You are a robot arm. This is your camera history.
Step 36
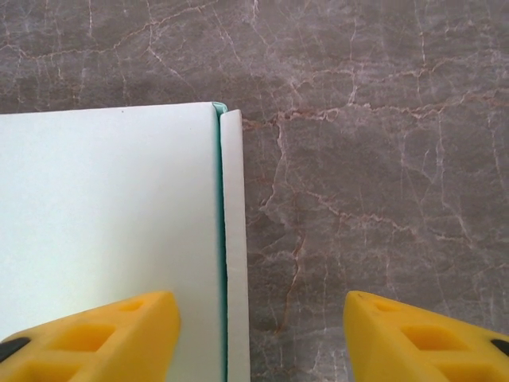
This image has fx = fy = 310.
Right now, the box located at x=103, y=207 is 5.8 cm from the gripper tips.
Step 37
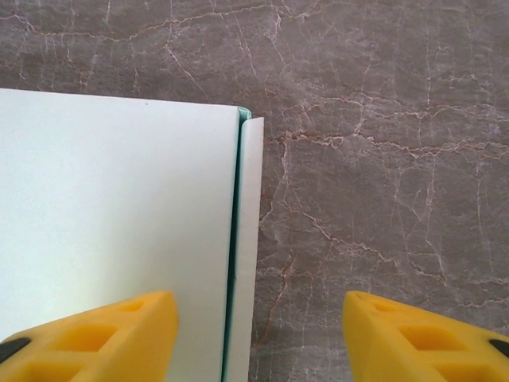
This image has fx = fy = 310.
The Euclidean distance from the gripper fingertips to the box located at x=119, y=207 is 5.4 cm.
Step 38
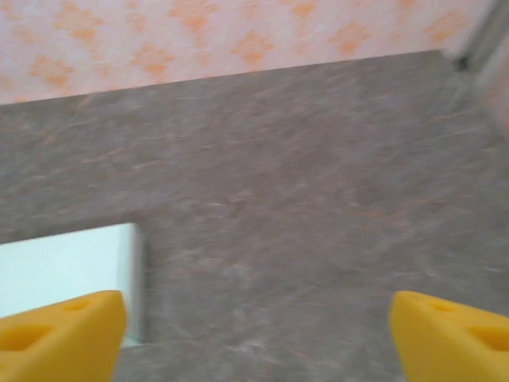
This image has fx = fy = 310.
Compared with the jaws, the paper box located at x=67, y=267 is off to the left.
